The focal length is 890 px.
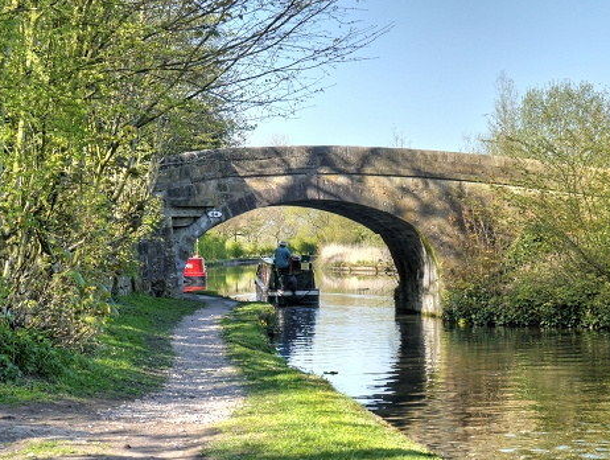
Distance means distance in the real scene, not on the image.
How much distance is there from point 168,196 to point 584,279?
1044 cm

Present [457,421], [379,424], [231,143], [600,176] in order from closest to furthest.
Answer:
[379,424] → [457,421] → [600,176] → [231,143]

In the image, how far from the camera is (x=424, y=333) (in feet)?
66.9

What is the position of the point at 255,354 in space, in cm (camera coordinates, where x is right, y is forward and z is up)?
(-73, 1304, -183)

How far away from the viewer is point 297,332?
69.0 feet

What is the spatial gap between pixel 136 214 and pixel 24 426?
325 inches

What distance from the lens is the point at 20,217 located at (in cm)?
845

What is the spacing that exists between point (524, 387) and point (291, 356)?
529cm

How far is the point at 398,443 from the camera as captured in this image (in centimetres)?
725

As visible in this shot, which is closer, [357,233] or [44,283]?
[44,283]

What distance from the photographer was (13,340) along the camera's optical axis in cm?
860

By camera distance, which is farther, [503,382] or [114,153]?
[503,382]

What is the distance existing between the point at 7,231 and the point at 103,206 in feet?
5.10

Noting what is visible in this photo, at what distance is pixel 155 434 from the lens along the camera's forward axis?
7368 mm

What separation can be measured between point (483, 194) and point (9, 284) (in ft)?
56.8

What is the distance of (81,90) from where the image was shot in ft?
28.9

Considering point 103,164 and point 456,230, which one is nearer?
point 103,164

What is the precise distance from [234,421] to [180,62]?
3452 mm

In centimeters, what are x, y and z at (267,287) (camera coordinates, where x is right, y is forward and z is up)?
(-127, 2999, -194)

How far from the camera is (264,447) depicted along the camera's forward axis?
6639 mm

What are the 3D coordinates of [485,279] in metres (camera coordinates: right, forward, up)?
(4.72, 23.32, -1.30)

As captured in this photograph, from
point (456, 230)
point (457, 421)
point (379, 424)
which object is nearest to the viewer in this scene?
point (379, 424)

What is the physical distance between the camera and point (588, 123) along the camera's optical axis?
28.3m
